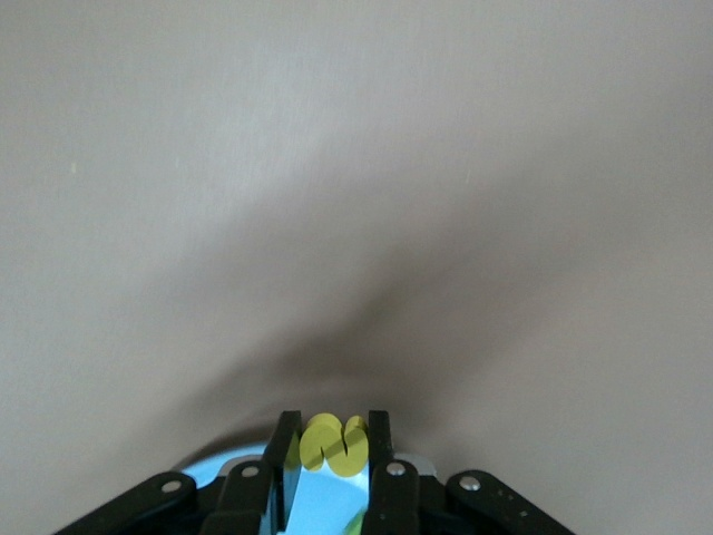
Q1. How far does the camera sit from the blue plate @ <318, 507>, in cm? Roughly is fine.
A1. 24 cm

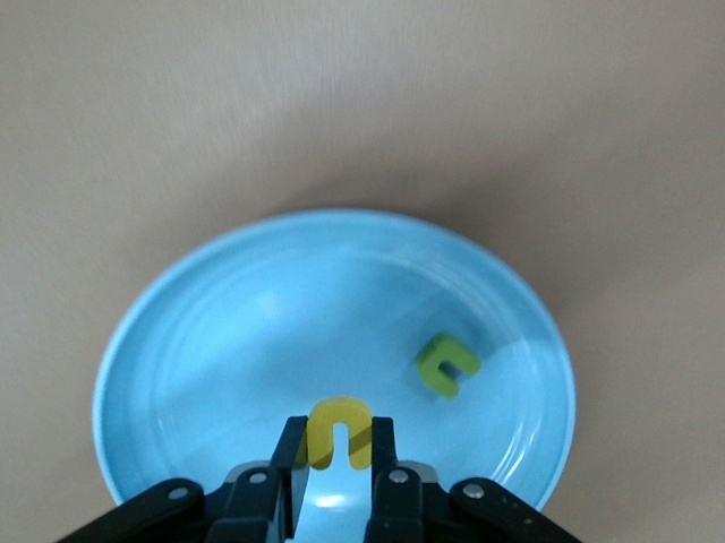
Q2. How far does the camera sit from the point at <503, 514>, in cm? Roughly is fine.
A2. 10 cm

